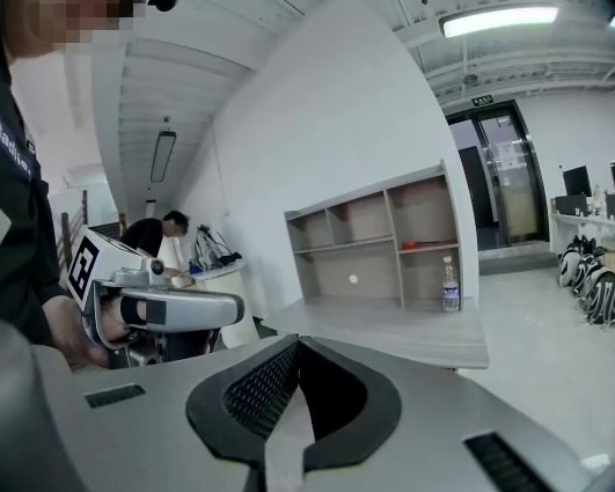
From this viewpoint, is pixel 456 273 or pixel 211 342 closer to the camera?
pixel 211 342

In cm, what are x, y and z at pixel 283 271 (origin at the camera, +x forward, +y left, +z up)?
(138.6, 19.5, -20.6)

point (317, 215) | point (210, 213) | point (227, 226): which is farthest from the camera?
point (210, 213)

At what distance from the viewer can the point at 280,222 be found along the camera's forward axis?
4.235 ft

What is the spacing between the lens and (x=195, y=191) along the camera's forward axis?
2315mm

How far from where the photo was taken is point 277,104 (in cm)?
109.2

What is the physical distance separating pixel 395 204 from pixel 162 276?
0.877m

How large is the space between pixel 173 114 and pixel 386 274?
101.82 inches

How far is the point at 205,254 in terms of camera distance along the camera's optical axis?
1.416 metres

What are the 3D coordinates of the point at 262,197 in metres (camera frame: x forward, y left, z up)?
(1.372, 0.367, 0.399)

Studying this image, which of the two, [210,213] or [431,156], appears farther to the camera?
[210,213]

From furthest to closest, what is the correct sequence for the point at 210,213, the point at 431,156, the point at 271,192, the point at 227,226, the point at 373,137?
the point at 210,213, the point at 227,226, the point at 271,192, the point at 373,137, the point at 431,156

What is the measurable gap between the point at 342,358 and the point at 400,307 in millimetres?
818

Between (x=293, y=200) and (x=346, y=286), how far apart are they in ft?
2.182

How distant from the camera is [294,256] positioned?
43.37 inches

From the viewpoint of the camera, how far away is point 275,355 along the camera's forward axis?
8.1cm

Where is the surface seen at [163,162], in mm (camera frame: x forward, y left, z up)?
(1673, 1774, 1050)

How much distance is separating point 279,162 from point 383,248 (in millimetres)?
912

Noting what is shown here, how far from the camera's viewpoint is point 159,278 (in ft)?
0.514

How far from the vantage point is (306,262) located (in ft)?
3.777

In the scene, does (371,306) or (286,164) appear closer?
(371,306)

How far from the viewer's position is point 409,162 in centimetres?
70.3

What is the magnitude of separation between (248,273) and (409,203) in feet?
5.096
